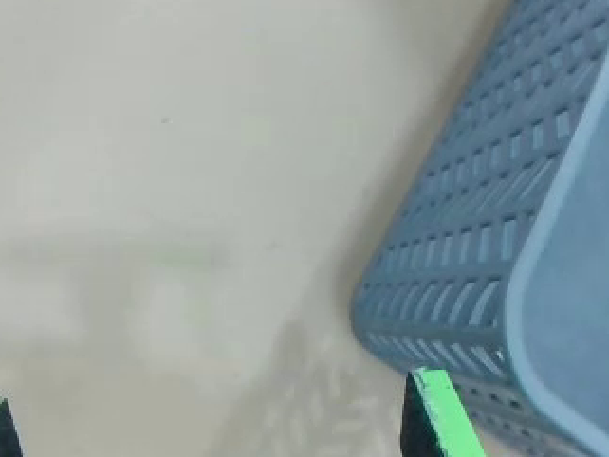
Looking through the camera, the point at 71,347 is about 23.1cm away.
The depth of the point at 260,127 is 25.9cm.
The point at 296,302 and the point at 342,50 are 10.2cm apart.
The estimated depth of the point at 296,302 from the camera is 25.6cm.
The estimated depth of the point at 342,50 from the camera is 27.2cm.
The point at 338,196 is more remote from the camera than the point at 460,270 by 8.5cm.
